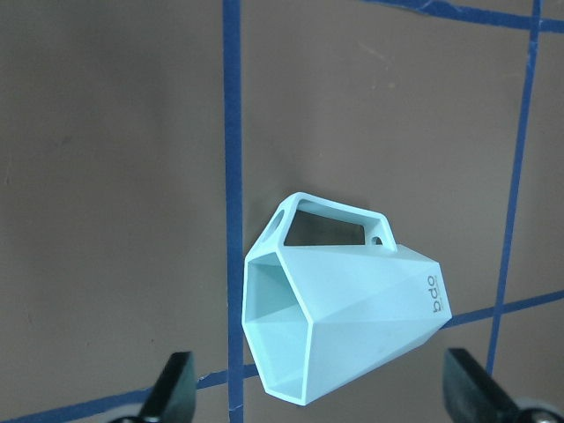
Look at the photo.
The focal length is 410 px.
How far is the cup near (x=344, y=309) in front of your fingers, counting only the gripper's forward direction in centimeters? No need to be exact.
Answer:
4 centimeters
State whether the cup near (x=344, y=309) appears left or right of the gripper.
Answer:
right
